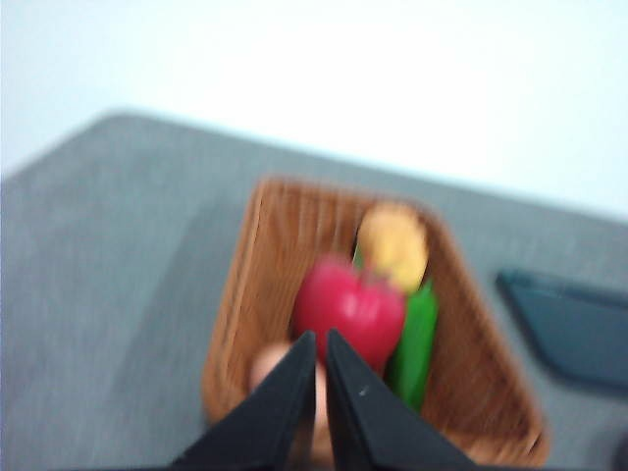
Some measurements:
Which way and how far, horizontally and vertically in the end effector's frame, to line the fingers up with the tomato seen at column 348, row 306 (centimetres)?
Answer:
right: 1.7 cm, down: 7.5 cm
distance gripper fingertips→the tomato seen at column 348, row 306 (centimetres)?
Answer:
around 17.1 cm
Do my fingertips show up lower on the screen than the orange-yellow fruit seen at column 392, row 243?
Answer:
yes
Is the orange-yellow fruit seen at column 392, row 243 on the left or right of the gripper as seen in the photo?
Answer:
right
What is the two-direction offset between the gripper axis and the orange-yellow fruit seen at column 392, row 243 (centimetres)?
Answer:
right: 6.5 cm, down: 7.9 cm
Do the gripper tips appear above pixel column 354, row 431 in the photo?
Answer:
yes
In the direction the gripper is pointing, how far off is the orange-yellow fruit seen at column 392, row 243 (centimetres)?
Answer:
around 27.7 cm
